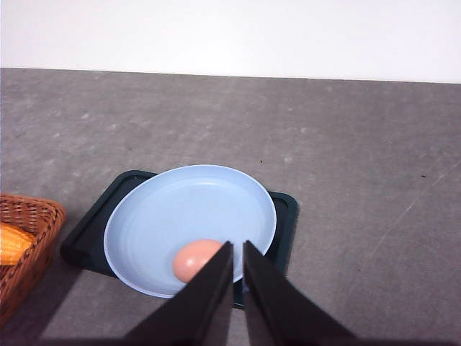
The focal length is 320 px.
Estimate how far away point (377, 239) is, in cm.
38.7
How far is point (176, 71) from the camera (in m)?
0.781
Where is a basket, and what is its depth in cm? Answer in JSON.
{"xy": [40, 216], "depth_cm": 38.1}
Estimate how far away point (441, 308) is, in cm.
32.0
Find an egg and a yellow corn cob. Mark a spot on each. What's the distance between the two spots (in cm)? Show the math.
Egg: pixel (191, 259), depth ≈ 32.9 cm
Yellow corn cob: pixel (16, 241), depth ≈ 36.3 cm
Difference across the image ≈ 19.8 cm
Depth difference = 36.3 - 32.9 = 3.4 cm
Distance = √(difference across the image² + depth difference²) = √(19.8² + 3.4²) = 20.1 cm
